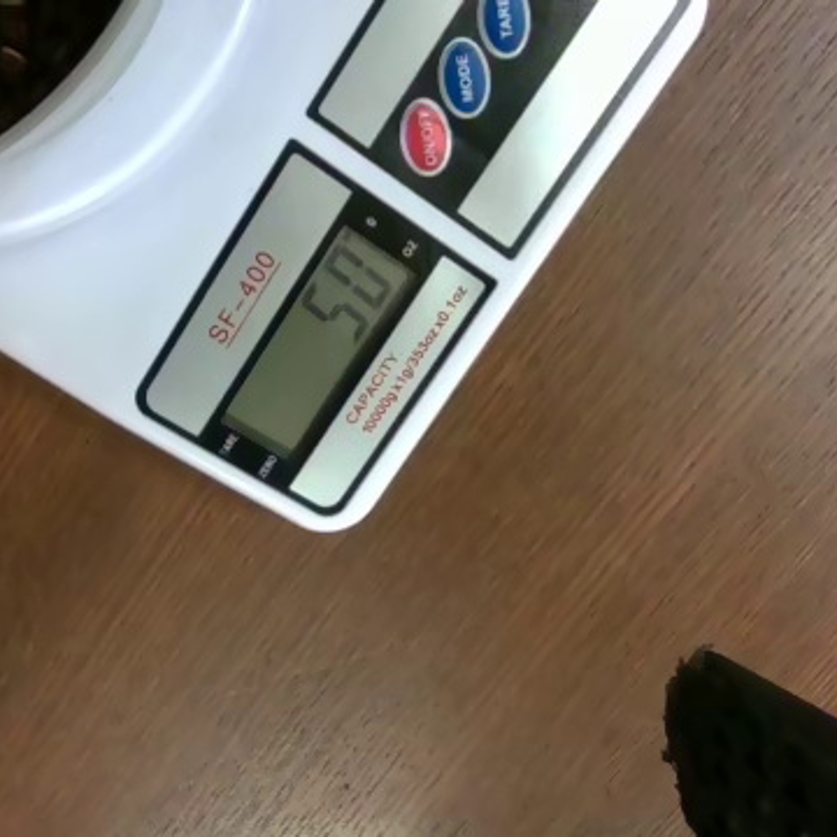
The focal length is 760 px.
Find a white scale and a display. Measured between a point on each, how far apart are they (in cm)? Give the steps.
White scale: pixel (247, 252), depth: about 16.5 cm
Display: pixel (335, 322), depth: about 17.1 cm
Difference across the image: about 2.4 cm
Depth difference = 17.1 - 16.5 = 0.6 cm
Total distance = sqrt(difference across the image^2 + depth difference^2) = sqrt(2.4^2 + 0.6^2) = 2.5 cm
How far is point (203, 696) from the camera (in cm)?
21.1
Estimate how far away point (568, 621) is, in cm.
20.6
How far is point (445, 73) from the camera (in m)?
0.159
